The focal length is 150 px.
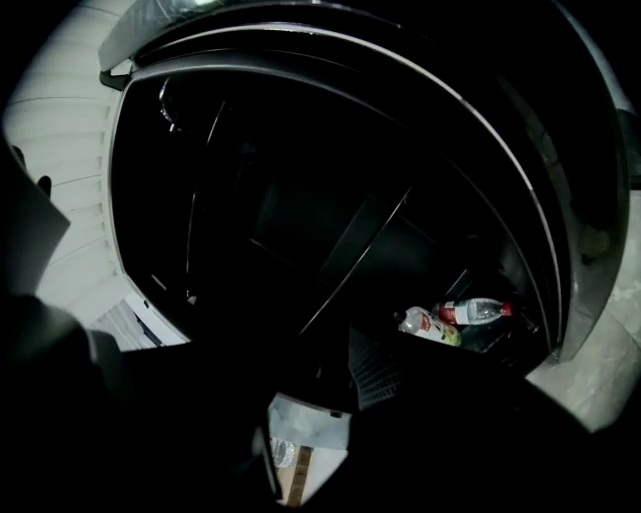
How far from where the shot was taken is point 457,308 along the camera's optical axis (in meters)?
0.304

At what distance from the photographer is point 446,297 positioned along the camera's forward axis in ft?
1.315

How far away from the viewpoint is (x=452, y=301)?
1.108 ft

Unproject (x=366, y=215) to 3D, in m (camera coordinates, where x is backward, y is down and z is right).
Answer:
(-0.362, -0.090, 0.115)

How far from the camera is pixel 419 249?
375 mm

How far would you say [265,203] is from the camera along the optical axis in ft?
1.321

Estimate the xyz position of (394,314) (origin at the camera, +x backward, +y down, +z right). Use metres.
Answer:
(-0.314, 0.142, 0.171)

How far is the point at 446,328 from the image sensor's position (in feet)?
0.943

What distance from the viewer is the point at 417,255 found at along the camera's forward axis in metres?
0.382

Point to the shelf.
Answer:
(357, 263)

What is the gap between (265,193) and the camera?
0.391 m
